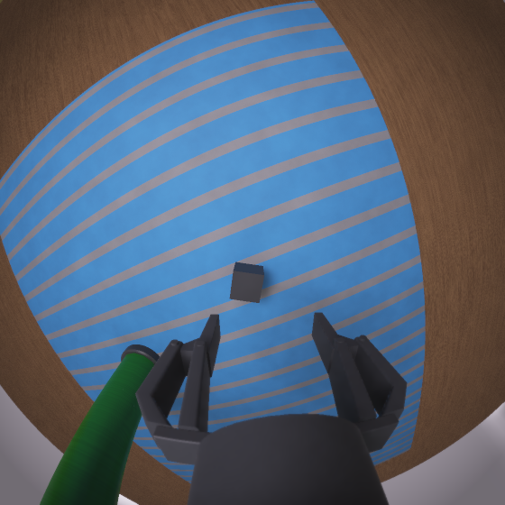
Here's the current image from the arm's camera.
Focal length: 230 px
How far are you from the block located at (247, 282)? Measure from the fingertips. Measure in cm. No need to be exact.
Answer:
15
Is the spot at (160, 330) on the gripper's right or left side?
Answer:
left
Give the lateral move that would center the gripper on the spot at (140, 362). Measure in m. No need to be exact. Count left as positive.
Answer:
0.21
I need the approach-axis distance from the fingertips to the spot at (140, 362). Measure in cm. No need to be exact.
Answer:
15
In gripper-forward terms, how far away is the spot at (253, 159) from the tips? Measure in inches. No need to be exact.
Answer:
7
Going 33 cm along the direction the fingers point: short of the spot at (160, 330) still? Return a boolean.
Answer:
False
